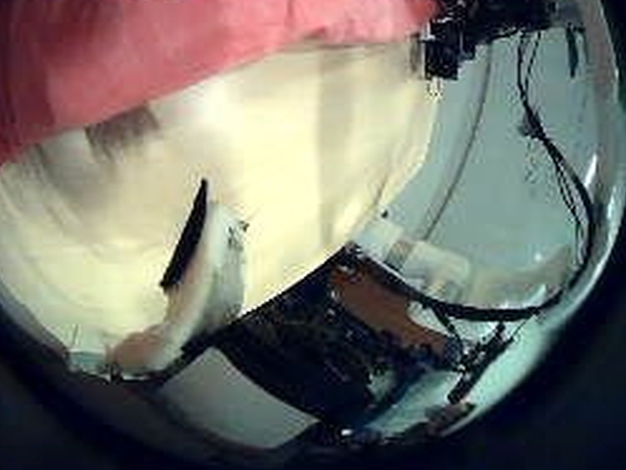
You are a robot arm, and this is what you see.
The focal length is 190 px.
**Order the spot at pixel (456, 89) and the spot at pixel (368, 119) by distance to the camera: which is closest? Return JSON.**
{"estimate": "spot at pixel (368, 119)"}

**Depth ordering question: the spot at pixel (426, 217) in front of the spot at pixel (159, 109) relative to the camera? Return JSON.**
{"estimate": false}

**Give me the range from the camera to the spot at pixel (393, 257). Measure in mm. Return JSON.**
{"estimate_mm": 465}

**Depth estimate for the spot at pixel (139, 139), please. Measure in mm. Return JSON.**
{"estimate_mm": 73}

**What distance is the spot at pixel (267, 287) from the camera at? Measure in mm. Return JSON.**
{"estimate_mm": 317}

